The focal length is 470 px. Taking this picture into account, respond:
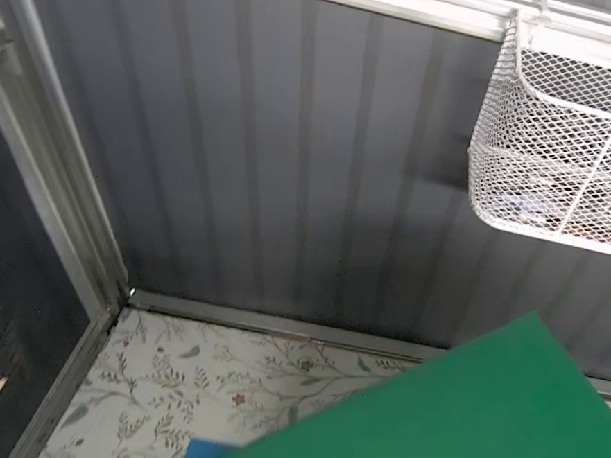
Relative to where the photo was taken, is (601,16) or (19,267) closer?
(601,16)

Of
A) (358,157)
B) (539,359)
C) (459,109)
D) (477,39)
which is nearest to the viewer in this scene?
(539,359)

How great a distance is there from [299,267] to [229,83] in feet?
0.819

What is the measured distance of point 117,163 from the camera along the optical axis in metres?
0.576

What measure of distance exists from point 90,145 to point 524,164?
0.461 metres

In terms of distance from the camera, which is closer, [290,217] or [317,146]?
[317,146]

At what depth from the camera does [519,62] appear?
0.282 meters

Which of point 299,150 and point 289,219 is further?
point 289,219

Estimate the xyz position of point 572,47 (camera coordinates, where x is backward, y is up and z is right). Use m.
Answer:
(-0.327, 0.132, 0.207)

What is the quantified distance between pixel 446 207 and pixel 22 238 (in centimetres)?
46.3

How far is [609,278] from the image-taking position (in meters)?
0.512

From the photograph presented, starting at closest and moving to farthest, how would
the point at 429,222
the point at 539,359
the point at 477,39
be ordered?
1. the point at 539,359
2. the point at 477,39
3. the point at 429,222

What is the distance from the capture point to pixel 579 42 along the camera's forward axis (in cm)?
32.5

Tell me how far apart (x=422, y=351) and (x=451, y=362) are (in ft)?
1.291

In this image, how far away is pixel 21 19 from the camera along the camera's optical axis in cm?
46.5

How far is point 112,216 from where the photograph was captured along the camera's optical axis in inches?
25.30

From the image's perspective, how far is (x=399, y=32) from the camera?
0.390m

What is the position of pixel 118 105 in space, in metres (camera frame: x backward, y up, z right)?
(-0.517, 0.117, -0.181)

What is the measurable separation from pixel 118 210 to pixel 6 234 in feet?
0.378

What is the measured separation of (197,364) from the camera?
2.117 feet

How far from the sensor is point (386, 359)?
0.648 m

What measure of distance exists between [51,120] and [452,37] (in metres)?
0.408

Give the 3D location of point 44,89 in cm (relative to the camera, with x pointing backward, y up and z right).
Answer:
(-51.0, 12.7, -24.3)
